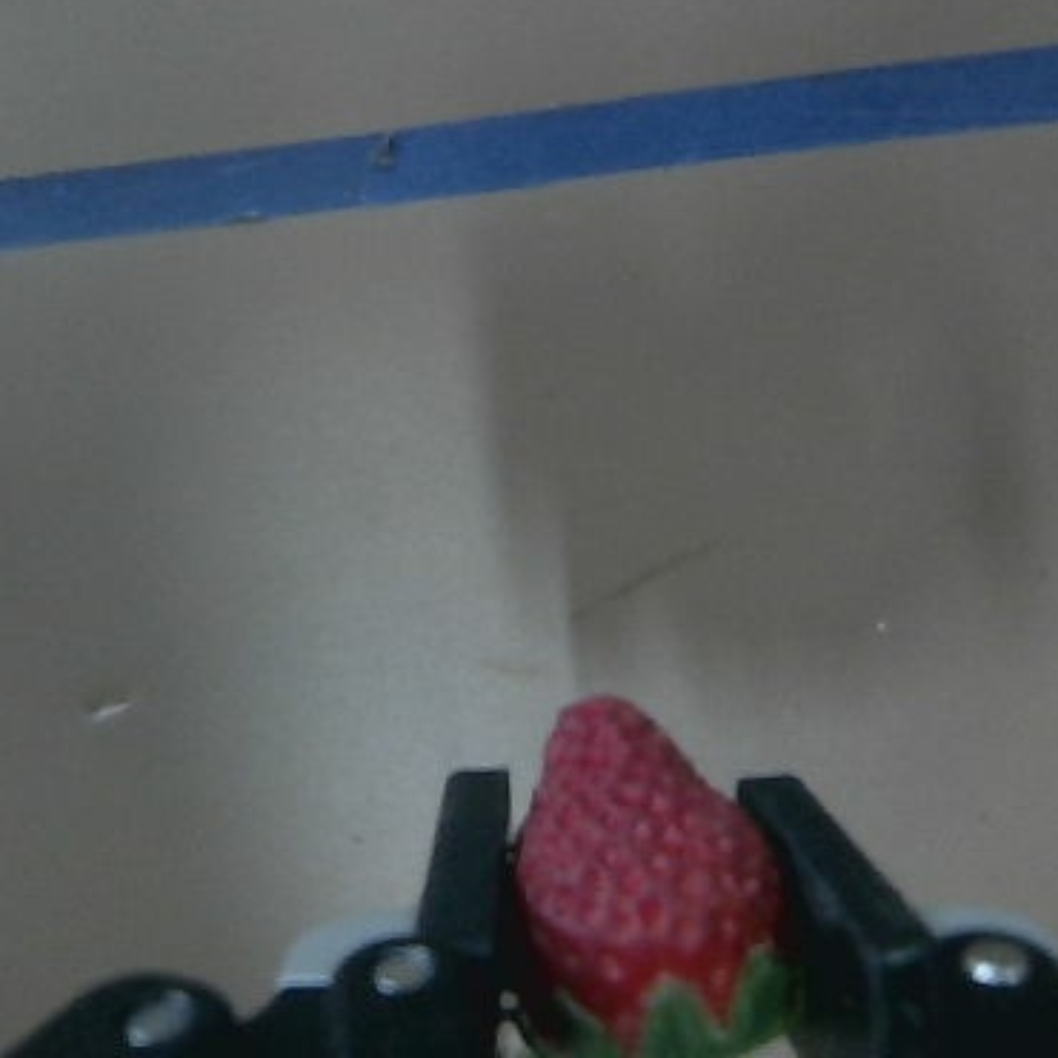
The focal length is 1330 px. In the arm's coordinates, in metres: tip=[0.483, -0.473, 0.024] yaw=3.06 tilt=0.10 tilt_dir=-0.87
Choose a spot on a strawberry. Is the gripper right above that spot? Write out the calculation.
Strawberry: pixel (644, 870)
Where the gripper would land: (631, 853)
Error right in the picture ≈ 0.001 m
Error up in the picture ≈ 0.010 m
Picture right, in the arm's axes = (cos(yaw), sin(yaw)) = (cos(3.06), sin(3.06)) = (-0.997, 0.082)
Picture up, in the arm's axes = (-sin(yaw), cos(yaw)) = (-0.082, -0.997)
Move = error right × picture right + error up × picture up = 0.001 × (-0.997, 0.082) + 0.010 × (-0.082, -0.997) = (-0.002, -0.010) m
Goal = tip + move = (0.483, -0.473) + (-0.002, -0.010) = (0.481, -0.483) m
Distance to move = √((-0.002)² + (-0.010)²) = 0.010 m
Lined up (within 0.02 m)? 0.010 < 0.02, so yes
